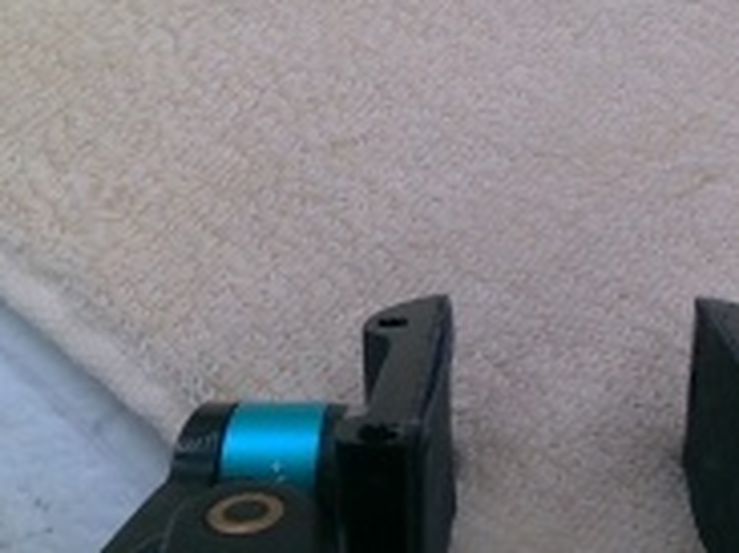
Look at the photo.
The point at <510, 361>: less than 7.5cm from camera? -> no
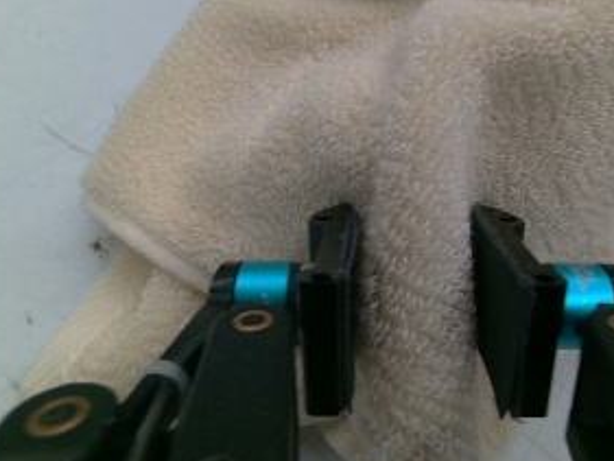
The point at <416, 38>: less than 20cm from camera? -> yes
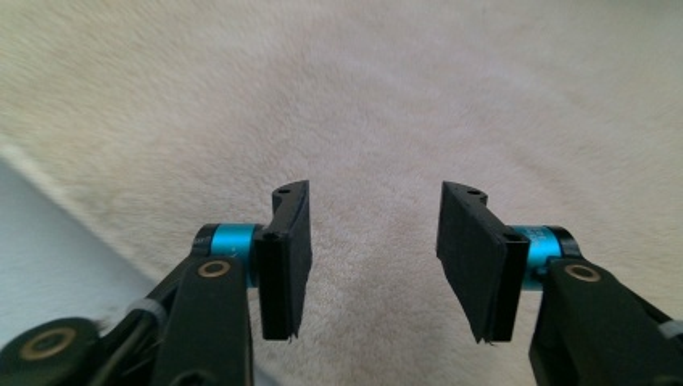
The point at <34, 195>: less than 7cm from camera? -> no
